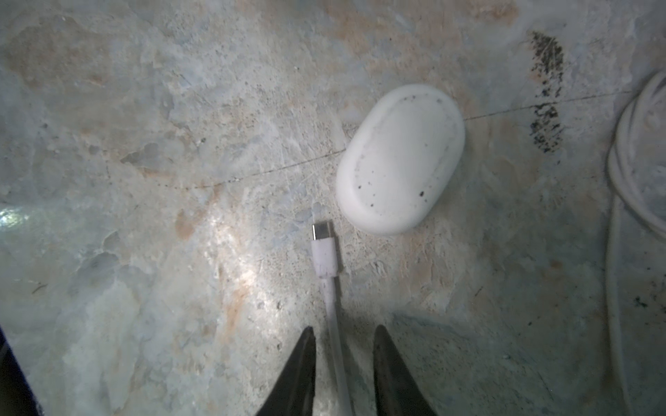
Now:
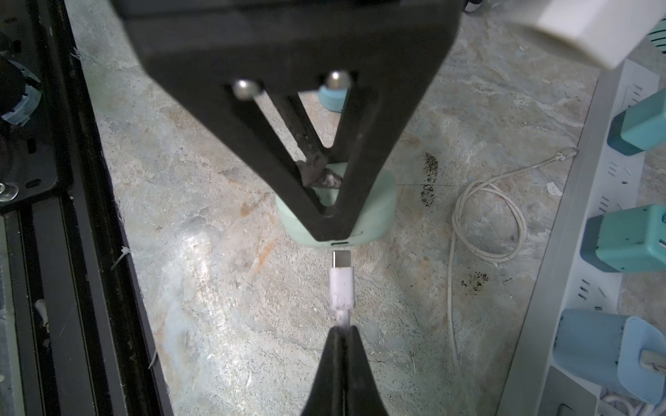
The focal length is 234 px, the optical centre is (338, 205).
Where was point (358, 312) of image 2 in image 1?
[429, 389]
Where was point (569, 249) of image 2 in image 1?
out of view
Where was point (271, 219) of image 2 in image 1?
[236, 235]
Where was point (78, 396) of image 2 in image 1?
out of view
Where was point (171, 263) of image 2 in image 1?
[77, 346]
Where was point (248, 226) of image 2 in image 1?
[196, 256]
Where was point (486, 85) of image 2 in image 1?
out of view
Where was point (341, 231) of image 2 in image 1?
moved
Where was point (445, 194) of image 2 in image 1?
[584, 119]
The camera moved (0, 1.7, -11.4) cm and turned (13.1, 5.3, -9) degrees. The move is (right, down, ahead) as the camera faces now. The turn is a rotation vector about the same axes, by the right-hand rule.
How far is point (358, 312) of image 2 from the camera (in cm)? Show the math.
Match in image 1: (429, 389)
Lens distortion: small, but non-square pixels can throw off triangulation
Depth by eye ≈ 20.0 cm
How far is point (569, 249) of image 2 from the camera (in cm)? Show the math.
Match in image 1: out of view, so can't triangulate
Depth by eye ≈ 20.8 cm
